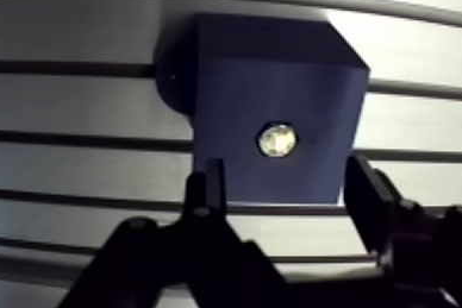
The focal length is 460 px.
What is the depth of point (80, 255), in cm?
33.9
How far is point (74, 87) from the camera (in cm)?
26.7
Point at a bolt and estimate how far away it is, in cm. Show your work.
Location: (278, 140)
Edges: (257, 140), (297, 140)
Apparent size = 297 - 257 = 40 px
Physical size ≈ 1.8 cm
Depth = focal length * physical size / apparent size = 460 * 1.8 / 40 = 20.7 cm
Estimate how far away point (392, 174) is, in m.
0.30
